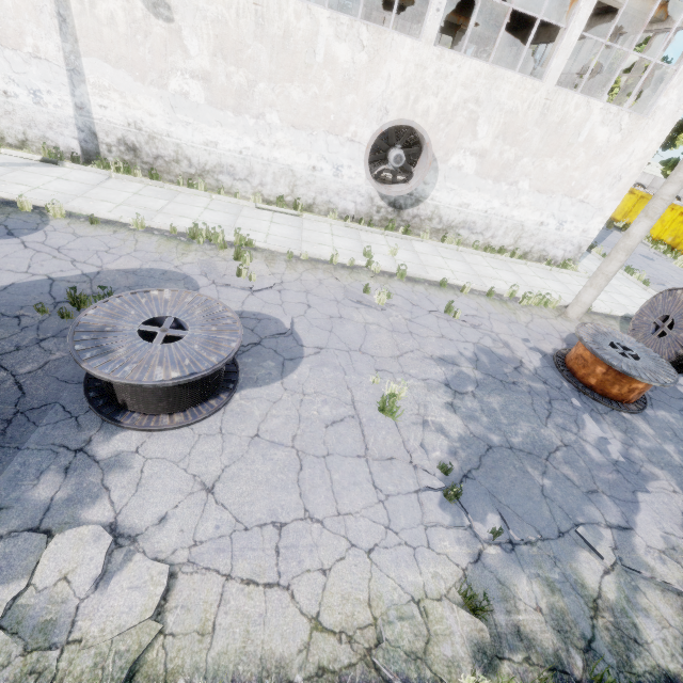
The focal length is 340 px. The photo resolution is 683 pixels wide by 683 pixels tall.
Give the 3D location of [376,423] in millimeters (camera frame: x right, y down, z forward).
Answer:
(546, 1285, 5375)

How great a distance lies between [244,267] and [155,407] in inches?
172

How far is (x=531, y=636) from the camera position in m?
3.63

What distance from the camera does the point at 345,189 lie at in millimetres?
12078

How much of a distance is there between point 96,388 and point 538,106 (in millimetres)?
14078

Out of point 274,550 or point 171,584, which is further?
point 274,550

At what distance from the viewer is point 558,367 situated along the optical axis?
7.97 metres

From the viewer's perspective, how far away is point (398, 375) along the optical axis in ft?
21.2

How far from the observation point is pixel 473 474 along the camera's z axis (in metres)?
5.09

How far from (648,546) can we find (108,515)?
697 centimetres

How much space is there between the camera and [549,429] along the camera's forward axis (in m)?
6.27

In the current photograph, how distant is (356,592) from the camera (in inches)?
140

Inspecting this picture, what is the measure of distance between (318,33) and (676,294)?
11.8 meters

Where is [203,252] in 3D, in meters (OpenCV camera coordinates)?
(-3.39, -2.19, 8.38)

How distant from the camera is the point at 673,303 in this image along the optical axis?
870 centimetres

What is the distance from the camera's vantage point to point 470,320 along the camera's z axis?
28.7ft

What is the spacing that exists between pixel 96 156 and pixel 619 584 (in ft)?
51.5

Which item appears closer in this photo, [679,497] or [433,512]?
[433,512]

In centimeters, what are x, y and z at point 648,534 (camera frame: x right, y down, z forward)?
(449, 282, 499)

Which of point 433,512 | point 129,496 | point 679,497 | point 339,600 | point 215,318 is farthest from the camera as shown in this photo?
point 679,497

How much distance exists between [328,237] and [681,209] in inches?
1078

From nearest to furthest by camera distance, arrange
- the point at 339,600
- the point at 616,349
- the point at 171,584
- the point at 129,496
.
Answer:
the point at 171,584 → the point at 339,600 → the point at 129,496 → the point at 616,349
